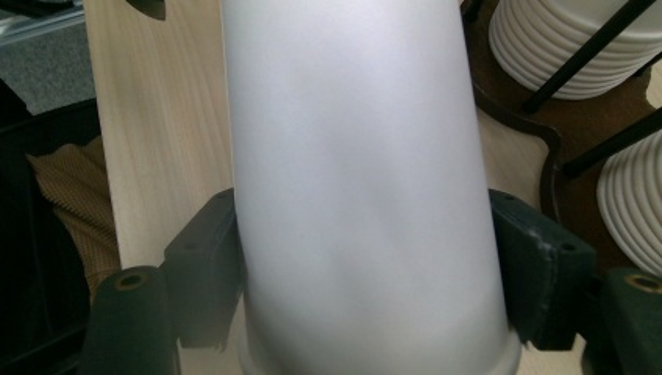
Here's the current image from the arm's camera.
1. depth of the spot at pixel (46, 353)
a) 86.0 centimetres
b) 41.0 centimetres
c) 19.5 centimetres
d) 9.3 centimetres
c
2. Could you work out the distance between the spot at pixel (565, 333) and the cup seen at (359, 178)?
a) 9.9 centimetres
b) 4.8 centimetres
b
3. Let me check the distance from the spot at pixel (28, 239) to the spot at pixel (250, 217).
a) 14.6 centimetres
b) 25.0 centimetres
b
4. Report the depth value at the cup seen at (359, 178).
a) 25.2 centimetres
b) 54.7 centimetres
c) 5.3 centimetres
d) 11.6 centimetres
c
5. Looking at this photo, what's the depth of the spot at pixel (250, 217)?
a) 11.3 centimetres
b) 6.2 centimetres
c) 20.7 centimetres
b
6. Judging from the image, how far is the spot at pixel (46, 353) from the spot at pixel (152, 244)?
a) 6.1 centimetres
b) 10.8 centimetres
c) 19.3 centimetres
d) 34.3 centimetres
b
